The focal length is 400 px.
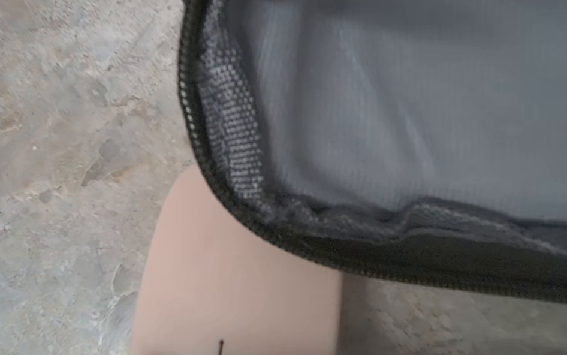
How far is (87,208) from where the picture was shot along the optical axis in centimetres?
14.6

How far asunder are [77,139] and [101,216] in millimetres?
30

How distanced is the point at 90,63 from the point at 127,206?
56mm

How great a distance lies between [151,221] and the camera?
141 mm

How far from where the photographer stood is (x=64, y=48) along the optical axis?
0.519 feet

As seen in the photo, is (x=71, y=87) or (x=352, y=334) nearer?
(x=352, y=334)

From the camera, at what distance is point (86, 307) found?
0.461ft

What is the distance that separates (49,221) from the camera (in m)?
0.148

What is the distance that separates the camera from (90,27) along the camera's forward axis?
0.516ft

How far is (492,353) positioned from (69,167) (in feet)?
0.495

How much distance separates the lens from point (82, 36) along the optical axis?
15.7 cm

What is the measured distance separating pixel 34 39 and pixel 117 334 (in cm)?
11.4

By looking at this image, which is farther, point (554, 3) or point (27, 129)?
point (27, 129)

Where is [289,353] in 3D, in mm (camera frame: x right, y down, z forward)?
(2, 41, 102)

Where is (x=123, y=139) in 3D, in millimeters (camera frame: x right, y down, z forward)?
(-59, -13, 147)

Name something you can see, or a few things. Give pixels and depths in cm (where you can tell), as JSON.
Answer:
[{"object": "floor", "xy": [39, 44], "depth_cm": 16.1}, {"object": "bag", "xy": [524, 107]}, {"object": "mouse", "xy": [237, 341], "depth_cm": 10.4}]

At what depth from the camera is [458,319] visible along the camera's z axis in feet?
0.385
